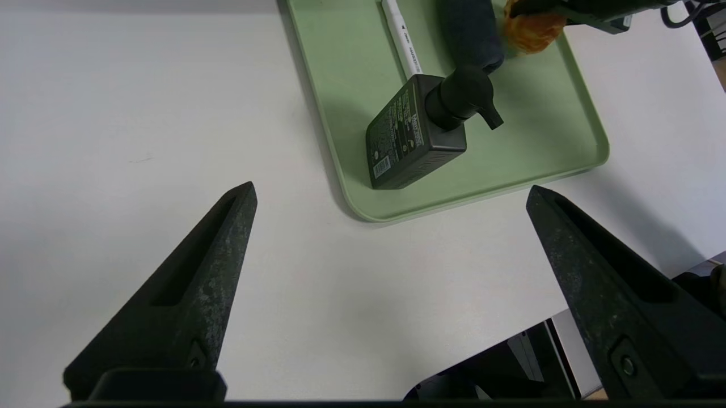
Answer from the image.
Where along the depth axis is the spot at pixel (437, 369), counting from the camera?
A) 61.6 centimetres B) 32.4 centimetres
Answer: B) 32.4 centimetres
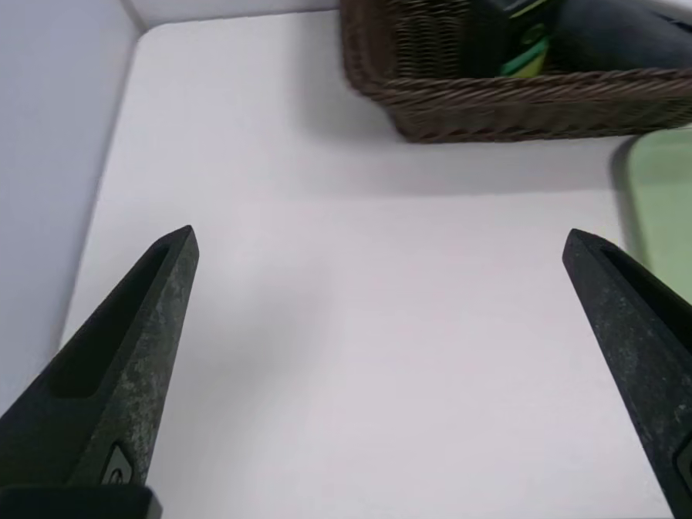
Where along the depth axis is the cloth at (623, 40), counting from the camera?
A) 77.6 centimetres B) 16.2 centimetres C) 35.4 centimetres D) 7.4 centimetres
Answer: C) 35.4 centimetres
